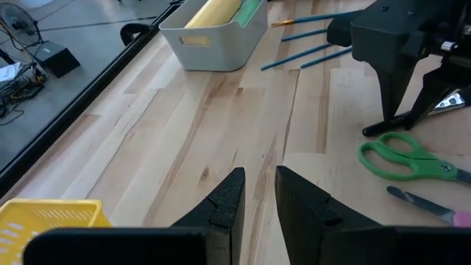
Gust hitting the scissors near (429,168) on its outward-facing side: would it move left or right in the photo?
left
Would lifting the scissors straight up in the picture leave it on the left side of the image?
no
